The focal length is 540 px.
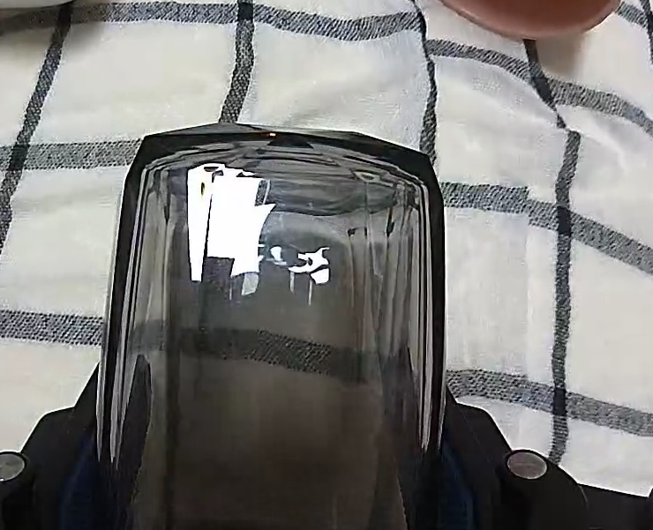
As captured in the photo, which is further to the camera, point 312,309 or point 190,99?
point 190,99

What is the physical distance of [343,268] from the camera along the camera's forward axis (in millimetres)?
85

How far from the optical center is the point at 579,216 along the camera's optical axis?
154mm

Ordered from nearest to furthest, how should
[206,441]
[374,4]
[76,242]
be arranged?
[206,441] < [76,242] < [374,4]

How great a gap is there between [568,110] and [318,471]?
0.455ft

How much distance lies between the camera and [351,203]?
8.7cm

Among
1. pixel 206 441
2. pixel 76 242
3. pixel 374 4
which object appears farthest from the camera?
pixel 374 4

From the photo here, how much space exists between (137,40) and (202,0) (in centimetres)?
2.5

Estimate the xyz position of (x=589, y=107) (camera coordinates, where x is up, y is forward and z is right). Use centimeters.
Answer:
(5.0, 16.1, 8.9)

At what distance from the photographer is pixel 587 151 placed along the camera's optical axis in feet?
0.518

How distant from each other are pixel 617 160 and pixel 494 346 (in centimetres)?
7.5

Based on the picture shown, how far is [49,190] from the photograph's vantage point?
0.140 metres

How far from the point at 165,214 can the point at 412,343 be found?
4.4 cm

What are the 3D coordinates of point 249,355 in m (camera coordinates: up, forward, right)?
(-0.014, 0.081, -0.012)

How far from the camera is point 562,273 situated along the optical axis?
0.494 ft

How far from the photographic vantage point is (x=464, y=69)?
0.514 feet

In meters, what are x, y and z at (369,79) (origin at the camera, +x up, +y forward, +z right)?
(0.054, 0.154, 0.013)

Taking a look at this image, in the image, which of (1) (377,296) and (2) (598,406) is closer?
(1) (377,296)

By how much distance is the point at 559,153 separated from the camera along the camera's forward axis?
156mm

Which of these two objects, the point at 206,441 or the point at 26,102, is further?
the point at 26,102

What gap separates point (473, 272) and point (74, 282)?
109 millimetres

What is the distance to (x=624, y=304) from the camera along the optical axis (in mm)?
151

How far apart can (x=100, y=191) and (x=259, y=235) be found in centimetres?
7.9
